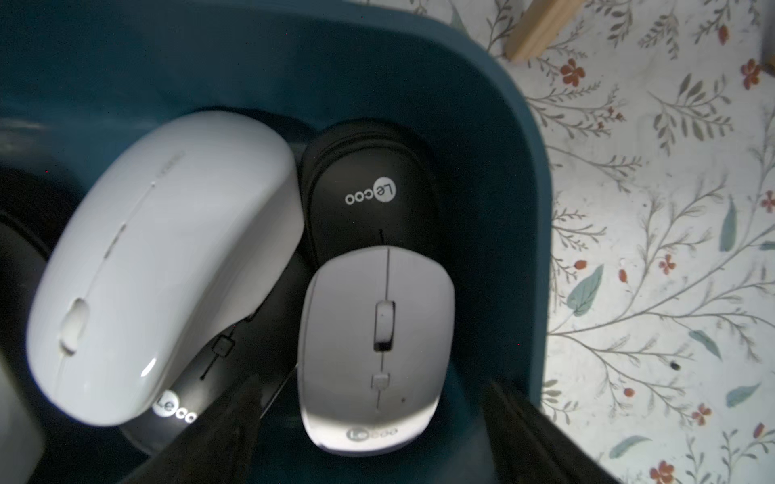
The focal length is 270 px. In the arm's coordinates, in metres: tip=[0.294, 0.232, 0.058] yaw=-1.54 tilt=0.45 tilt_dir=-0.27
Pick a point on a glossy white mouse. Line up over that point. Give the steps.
Glossy white mouse: at (159, 259)
Going straight down, the gripper lands at: (377, 391)
Gap right in the picture ≈ -0.065 m
Gap up in the picture ≈ 0.045 m
Picture right, in the arm's axes = (cos(yaw), sin(yaw)) = (cos(-1.54), sin(-1.54)) = (0.031, -1.000)
Picture up, in the arm's axes = (-sin(yaw), cos(yaw)) = (1.000, 0.031)
Move = gap right × picture right + gap up × picture up = -0.065 × (0.031, -1.000) + 0.045 × (1.000, 0.031) = (0.043, 0.066) m
New position = tip + move = (0.294, 0.232) + (0.043, 0.066) = (0.337, 0.298) m
Distance to move = √(0.043² + 0.066²) = 0.079 m
Lined up already (within 0.02 m)? 0.079 ≥ 0.02, so no
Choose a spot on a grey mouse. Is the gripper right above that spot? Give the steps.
Grey mouse: at (377, 335)
Going straight down, the gripper lands at: (377, 391)
Gap right in the picture ≈ 0.000 m
Gap up in the picture ≈ 0.020 m
Picture right, in the arm's axes = (cos(yaw), sin(yaw)) = (cos(-1.54), sin(-1.54)) = (0.031, -1.000)
Picture up, in the arm's axes = (-sin(yaw), cos(yaw)) = (1.000, 0.031)
Move = gap right × picture right + gap up × picture up = 0.000 × (0.031, -1.000) + 0.020 × (1.000, 0.031) = (0.020, 0.001) m
New position = tip + move = (0.294, 0.232) + (0.020, 0.001) = (0.314, 0.233) m
Distance to move = √(0.020² + 0.001²) = 0.02002 m
Lined up (within 0.02 m)? 0.02002 ≥ 0.02, so no
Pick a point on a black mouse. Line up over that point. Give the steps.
Black mouse: at (235, 365)
Going straight down, the gripper lands at: (377, 391)
Gap right in the picture ≈ -0.053 m
Gap up in the picture ≈ 0.004 m
Picture right, in the arm's axes = (cos(yaw), sin(yaw)) = (cos(-1.54), sin(-1.54)) = (0.031, -1.000)
Picture up, in the arm's axes = (-sin(yaw), cos(yaw)) = (1.000, 0.031)
Move = gap right × picture right + gap up × picture up = -0.053 × (0.031, -1.000) + 0.004 × (1.000, 0.031) = (0.002, 0.053) m
New position = tip + move = (0.294, 0.232) + (0.002, 0.053) = (0.296, 0.285) m
Distance to move = √(0.002² + 0.053²) = 0.053 m
Lined up already (within 0.02 m)? 0.053 ≥ 0.02, so no
